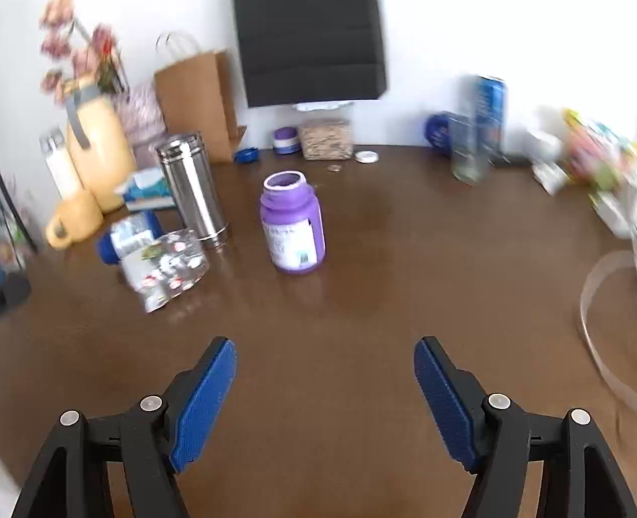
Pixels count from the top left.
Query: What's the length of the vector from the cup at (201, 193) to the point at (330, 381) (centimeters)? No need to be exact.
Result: 27
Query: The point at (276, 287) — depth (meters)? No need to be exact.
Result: 0.33
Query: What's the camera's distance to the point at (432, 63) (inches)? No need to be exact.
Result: 19
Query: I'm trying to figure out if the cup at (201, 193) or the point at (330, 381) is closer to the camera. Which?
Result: point at (330, 381)
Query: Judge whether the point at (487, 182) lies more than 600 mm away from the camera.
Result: no
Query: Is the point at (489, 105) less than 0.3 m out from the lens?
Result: no
